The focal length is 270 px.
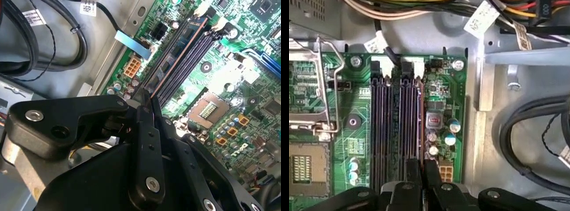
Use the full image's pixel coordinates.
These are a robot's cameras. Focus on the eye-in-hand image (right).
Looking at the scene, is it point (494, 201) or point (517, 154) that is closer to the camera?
point (494, 201)

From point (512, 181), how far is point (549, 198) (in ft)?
0.094

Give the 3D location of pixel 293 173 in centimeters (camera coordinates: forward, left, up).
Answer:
(19.5, 10.1, -5.1)

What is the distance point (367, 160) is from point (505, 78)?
122 mm

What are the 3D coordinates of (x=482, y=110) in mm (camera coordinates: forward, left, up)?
(208, -39, -3)

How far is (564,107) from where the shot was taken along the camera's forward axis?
20.2 cm

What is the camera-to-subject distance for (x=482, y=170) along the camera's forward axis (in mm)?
225

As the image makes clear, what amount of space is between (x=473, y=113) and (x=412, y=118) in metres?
0.050

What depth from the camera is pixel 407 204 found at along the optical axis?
0.102 m

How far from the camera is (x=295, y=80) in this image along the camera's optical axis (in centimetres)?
18.5

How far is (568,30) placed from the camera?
0.602 ft

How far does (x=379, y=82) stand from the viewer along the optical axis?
0.593ft

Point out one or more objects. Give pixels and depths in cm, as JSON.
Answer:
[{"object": "open CPU socket", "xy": [295, 91], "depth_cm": 18.6}, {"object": "ram", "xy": [420, 124], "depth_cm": 19.4}]

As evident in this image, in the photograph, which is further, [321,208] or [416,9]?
[416,9]

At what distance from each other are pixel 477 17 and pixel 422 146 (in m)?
0.095

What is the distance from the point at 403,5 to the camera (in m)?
0.184

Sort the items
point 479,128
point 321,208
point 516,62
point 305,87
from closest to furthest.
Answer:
point 321,208 < point 516,62 < point 305,87 < point 479,128

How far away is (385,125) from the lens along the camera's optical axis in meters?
0.192
